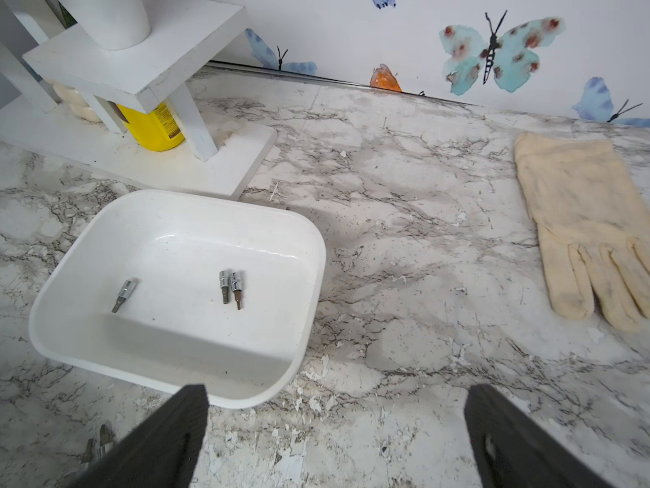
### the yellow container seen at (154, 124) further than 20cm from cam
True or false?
True.

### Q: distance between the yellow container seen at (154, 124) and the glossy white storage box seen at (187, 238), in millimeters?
146mm.

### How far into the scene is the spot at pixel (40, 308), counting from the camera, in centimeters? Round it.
24cm.

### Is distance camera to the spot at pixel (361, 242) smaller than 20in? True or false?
True.

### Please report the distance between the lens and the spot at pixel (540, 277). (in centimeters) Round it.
30cm.

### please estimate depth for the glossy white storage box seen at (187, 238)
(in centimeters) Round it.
34cm.

